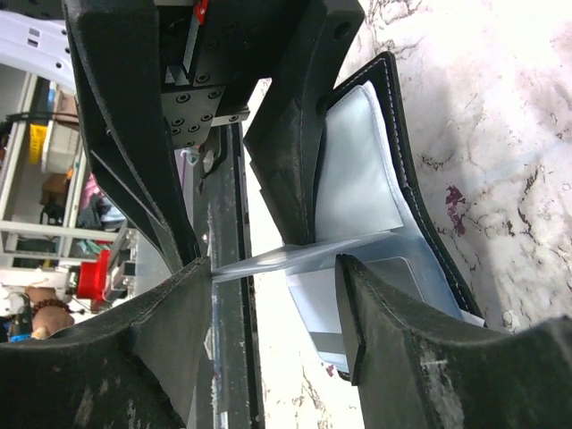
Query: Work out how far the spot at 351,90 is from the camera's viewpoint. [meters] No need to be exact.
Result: about 0.15 meters
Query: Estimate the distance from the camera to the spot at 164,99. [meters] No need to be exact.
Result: about 0.15 meters
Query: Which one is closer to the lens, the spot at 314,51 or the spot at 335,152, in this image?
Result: the spot at 314,51
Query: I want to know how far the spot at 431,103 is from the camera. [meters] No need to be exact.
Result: about 0.19 meters
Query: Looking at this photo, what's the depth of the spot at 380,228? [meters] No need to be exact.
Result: about 0.15 meters
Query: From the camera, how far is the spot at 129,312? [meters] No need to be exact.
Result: about 0.09 meters
